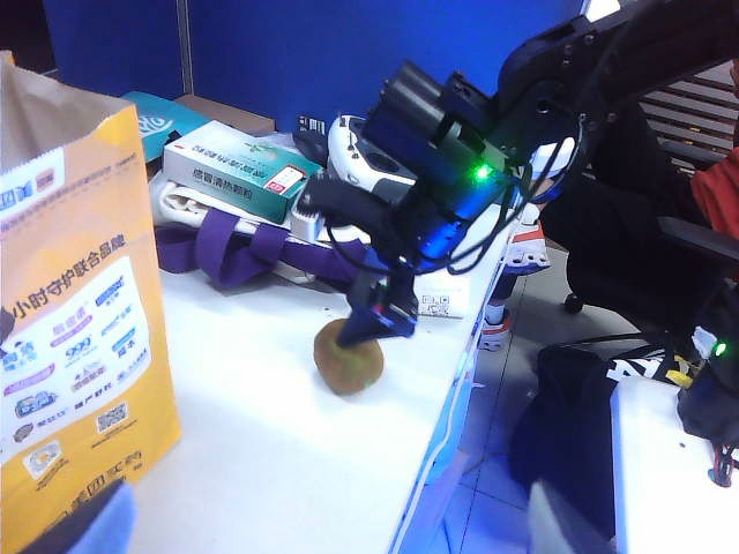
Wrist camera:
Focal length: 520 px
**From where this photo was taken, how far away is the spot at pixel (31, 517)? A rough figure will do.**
Roughly 12 in.

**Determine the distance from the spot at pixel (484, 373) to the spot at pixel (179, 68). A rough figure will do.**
Roughly 41 in.

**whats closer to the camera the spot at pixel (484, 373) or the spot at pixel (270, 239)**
The spot at pixel (270, 239).

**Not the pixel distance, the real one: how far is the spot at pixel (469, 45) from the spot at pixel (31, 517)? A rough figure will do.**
Roughly 27 in.

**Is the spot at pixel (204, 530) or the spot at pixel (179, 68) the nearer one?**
The spot at pixel (204, 530).

